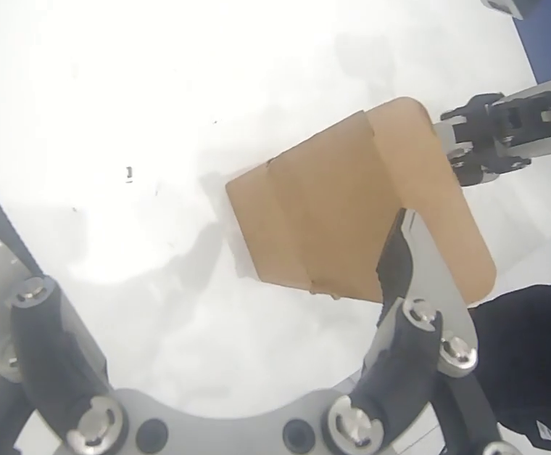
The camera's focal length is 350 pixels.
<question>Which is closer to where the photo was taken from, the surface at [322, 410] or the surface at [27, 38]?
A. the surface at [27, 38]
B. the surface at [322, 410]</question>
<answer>B.</answer>
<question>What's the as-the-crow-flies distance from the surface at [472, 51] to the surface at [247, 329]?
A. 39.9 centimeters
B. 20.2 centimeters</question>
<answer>A.</answer>
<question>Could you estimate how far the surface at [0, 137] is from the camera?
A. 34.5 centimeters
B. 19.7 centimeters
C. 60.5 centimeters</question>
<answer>B.</answer>
